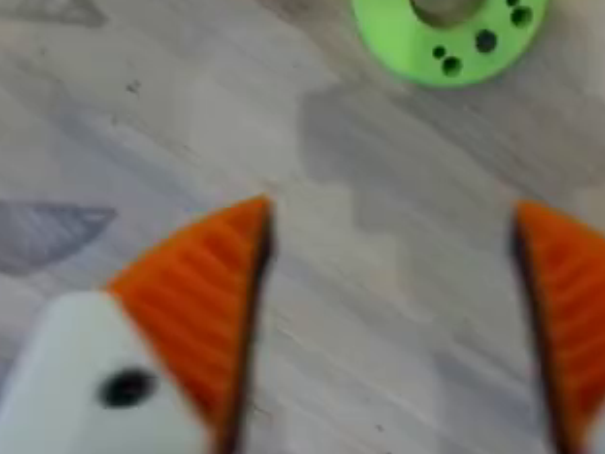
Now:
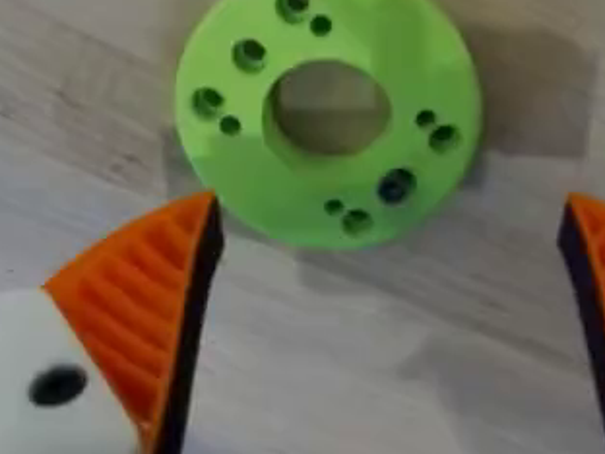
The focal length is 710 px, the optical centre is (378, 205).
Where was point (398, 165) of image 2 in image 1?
[488, 28]
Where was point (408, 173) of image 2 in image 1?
[493, 35]
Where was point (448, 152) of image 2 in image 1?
[521, 27]
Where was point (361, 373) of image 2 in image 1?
[416, 203]
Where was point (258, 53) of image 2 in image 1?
out of view
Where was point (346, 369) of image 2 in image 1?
[405, 198]
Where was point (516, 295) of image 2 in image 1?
[537, 156]
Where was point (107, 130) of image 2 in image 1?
out of view
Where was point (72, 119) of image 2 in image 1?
out of view
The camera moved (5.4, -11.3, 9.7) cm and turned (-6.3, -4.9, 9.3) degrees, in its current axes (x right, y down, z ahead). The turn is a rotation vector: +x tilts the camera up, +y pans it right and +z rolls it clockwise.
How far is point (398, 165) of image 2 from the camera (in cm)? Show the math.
Match in image 1: (488, 28)
Lens distortion: small
Corrected for the turn = (488, 28) rotated by (6.3, 4.9, -9.3) degrees = (518, -82)
Disparity in y = -82 - 165 = -247 px
Pixels from centre = -82 - 205 = -287 px
Depth = (focal length · move down - pixels from centre · move ahead) / disparity = (710 · (-11.3) - (-287) · 9.7) / (-247) = (-8023 - (-2783.9)) / (-247) = -5239.1 / (-247) = 21.2 cm
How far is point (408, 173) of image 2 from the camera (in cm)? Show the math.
Match in image 1: (493, 35)
Lens distortion: small
Corrected for the turn = (493, 35) rotated by (6.3, 4.9, -9.3) degrees = (524, -76)
Disparity in y = -76 - 173 = -249 px
Pixels from centre = -76 - 205 = -281 px
Depth = (focal length · move down - pixels from centre · move ahead) / disparity = (710 · (-11.3) - (-281) · 9.7) / (-249) = (-8023 - (-2725.7)) / (-249) = -5297.3 / (-249) = 21.3 cm
